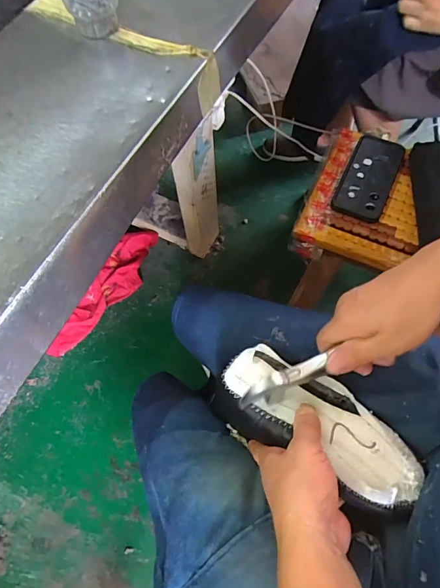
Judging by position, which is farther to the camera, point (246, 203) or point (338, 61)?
point (246, 203)

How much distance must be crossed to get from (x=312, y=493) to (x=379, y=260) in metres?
0.403

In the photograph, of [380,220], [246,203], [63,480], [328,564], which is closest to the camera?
[328,564]

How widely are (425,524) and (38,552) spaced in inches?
34.18

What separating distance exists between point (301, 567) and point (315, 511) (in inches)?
1.45

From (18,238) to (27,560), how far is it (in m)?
0.843

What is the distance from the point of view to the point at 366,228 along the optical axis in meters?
0.595

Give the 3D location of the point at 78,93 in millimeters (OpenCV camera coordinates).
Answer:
(-138, -195, 384)

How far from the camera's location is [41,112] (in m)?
0.376

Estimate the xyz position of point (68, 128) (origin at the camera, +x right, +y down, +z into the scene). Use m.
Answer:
(-0.141, -0.155, 0.367)

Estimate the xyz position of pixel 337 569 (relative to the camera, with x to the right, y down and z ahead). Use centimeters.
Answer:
(8.1, 19.0, 25.2)

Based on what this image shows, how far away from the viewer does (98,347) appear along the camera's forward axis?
3.348 feet

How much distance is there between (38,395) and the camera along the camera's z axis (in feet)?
3.157

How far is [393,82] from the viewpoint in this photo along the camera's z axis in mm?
762

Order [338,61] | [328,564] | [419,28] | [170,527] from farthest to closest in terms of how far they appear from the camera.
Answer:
[338,61]
[419,28]
[170,527]
[328,564]

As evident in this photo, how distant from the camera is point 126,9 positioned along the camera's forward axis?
0.594 meters

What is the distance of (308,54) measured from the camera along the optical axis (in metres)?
0.764

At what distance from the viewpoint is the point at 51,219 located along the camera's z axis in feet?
1.086

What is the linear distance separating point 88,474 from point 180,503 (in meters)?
0.618

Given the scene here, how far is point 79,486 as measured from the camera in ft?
2.887

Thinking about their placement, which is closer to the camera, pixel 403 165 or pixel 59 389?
pixel 403 165

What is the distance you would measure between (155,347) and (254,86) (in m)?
0.919

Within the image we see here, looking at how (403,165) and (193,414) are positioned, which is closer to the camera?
(193,414)
